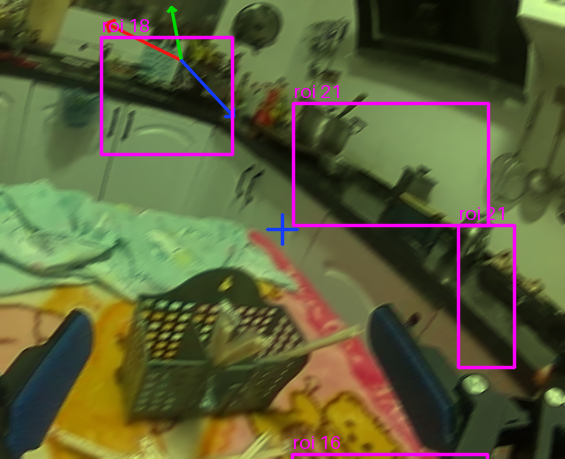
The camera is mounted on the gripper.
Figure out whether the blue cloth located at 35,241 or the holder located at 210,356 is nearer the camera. holder
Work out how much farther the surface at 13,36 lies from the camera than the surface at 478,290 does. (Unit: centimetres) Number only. 37.4
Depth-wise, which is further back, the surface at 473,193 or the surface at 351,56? surface at 351,56
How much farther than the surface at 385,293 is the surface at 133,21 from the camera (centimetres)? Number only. 78.1
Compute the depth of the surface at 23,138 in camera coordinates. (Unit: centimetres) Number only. 102.0
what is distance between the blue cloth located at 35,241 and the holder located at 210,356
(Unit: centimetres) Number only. 32.9
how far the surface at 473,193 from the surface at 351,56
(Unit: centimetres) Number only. 100.3
